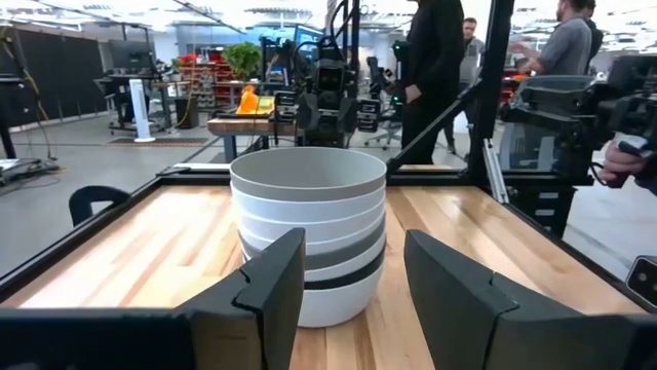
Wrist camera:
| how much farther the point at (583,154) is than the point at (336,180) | 14.5 inches. |
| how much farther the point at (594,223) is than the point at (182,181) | 73.6 inches. |
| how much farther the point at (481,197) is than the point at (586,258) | 9.1 inches. |
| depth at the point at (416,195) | 28.2 inches. |
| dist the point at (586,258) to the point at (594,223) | 109.5 inches. |
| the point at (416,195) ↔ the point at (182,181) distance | 20.9 inches. |
